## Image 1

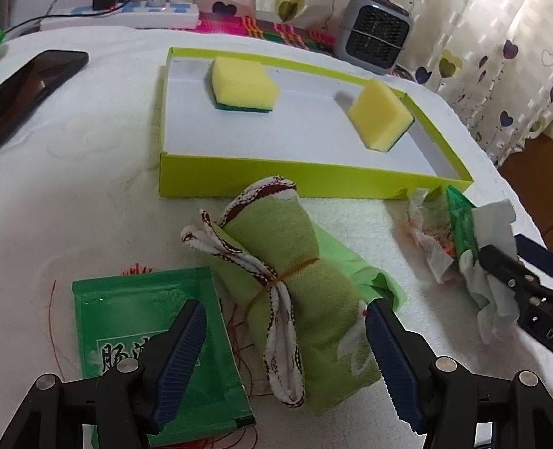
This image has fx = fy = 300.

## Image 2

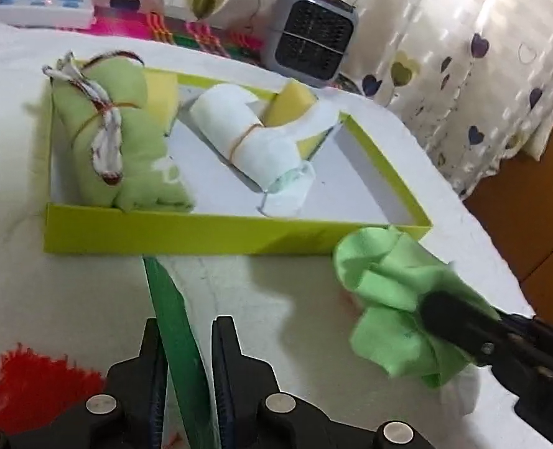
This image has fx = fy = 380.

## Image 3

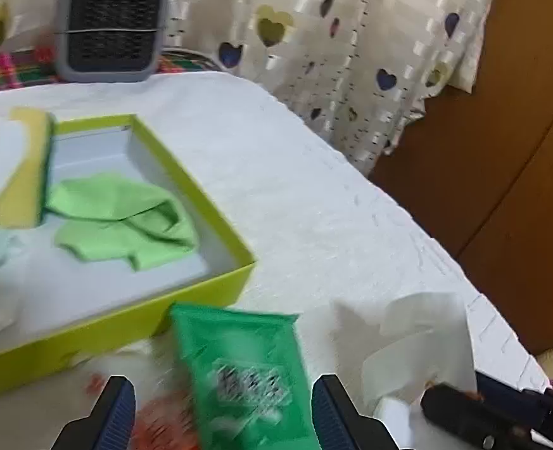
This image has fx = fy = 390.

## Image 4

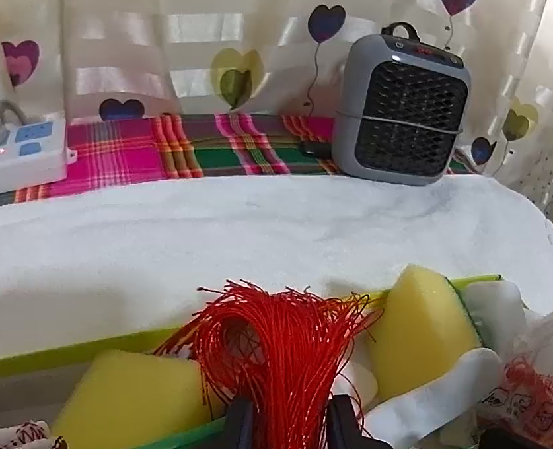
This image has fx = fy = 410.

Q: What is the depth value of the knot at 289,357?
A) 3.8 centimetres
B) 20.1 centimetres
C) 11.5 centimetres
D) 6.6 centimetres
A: C
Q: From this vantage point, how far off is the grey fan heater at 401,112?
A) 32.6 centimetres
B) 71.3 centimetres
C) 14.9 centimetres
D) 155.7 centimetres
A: A
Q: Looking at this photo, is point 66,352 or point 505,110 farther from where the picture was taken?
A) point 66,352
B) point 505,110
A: B
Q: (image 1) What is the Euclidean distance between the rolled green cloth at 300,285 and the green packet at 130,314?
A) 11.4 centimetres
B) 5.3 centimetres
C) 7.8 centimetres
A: C
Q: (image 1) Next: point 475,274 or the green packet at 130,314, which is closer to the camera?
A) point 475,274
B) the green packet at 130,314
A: B
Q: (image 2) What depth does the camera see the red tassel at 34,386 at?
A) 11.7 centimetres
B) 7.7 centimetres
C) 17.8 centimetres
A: A
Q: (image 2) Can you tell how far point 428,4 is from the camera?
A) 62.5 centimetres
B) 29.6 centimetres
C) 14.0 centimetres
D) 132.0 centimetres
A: A
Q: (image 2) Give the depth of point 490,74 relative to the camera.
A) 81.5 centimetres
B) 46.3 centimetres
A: A
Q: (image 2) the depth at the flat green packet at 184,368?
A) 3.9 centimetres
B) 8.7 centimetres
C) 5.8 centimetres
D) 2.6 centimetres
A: B
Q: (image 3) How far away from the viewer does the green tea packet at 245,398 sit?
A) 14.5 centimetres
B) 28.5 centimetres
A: A
